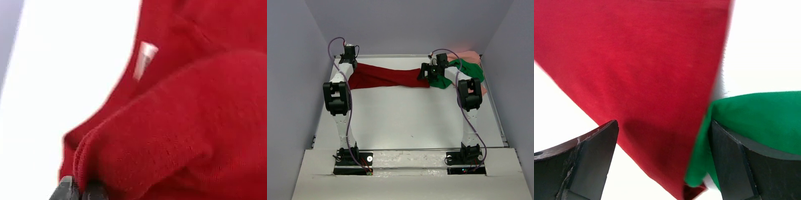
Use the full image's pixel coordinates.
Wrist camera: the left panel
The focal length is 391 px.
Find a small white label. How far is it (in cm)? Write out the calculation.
Position in the image: (145, 60)
Opposite edges: (141, 77), (149, 43)
Size in the image = sqrt((149 - 141)^2 + (77 - 43)^2) = 35 px
Physical size: about 2.1 cm
Distance from the camera = focal length * physical size / size in the image = 391 * 2.1 / 35 = 23.5 cm
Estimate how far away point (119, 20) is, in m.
0.25
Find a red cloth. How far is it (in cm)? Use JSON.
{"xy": [258, 149], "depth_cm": 16.8}
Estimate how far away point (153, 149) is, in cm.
14.9
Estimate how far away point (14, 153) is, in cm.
29.0
